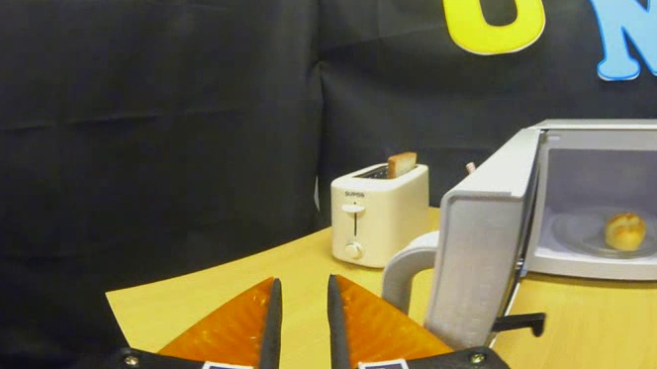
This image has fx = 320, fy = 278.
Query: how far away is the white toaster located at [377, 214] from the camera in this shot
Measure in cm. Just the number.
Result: 47.7
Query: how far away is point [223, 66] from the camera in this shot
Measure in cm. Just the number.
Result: 80.7
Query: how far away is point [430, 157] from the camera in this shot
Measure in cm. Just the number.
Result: 82.8
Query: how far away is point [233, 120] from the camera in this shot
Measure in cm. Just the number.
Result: 84.4
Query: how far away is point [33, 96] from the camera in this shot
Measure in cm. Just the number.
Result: 49.9
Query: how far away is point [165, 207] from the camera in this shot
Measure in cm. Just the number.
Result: 75.7
